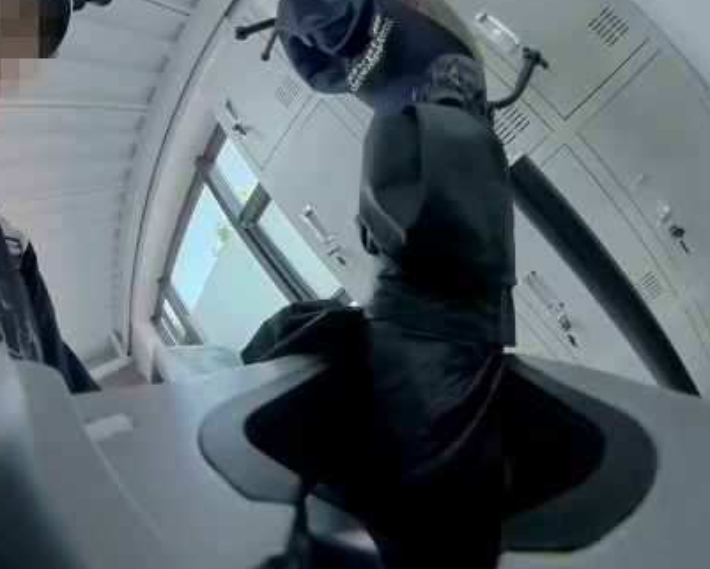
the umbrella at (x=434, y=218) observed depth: 8.8 cm
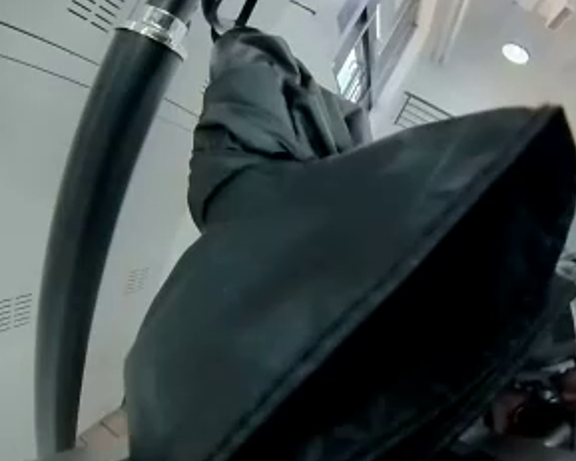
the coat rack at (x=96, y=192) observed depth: 19.4 cm
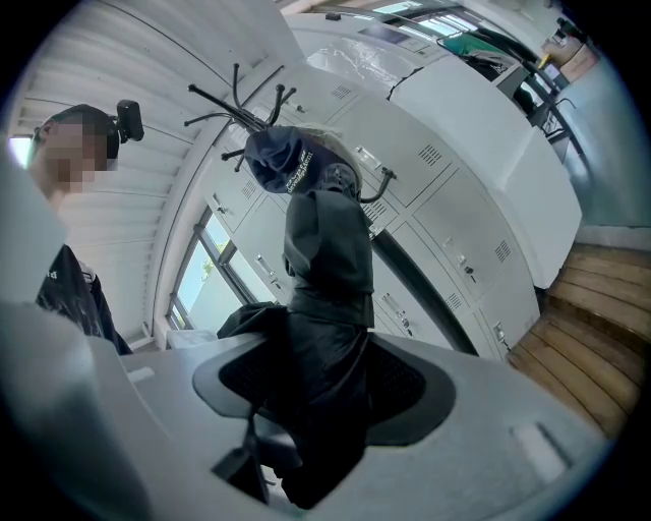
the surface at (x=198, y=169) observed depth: 122.9 cm
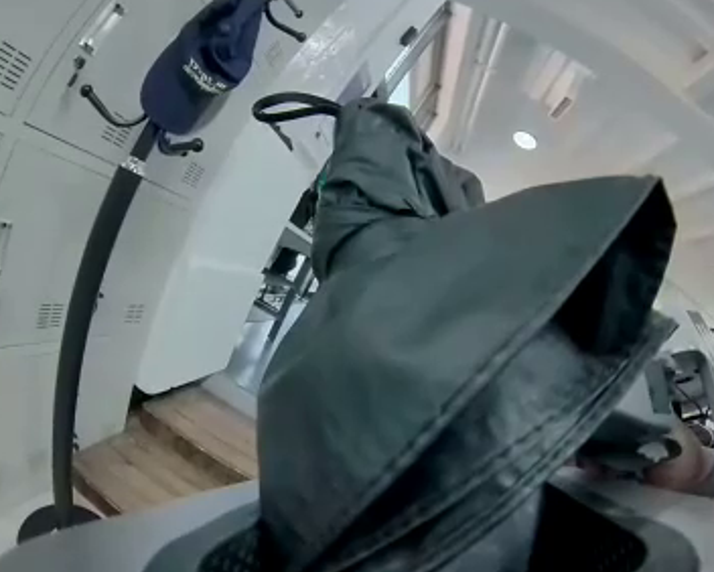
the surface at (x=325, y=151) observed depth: 236.7 cm
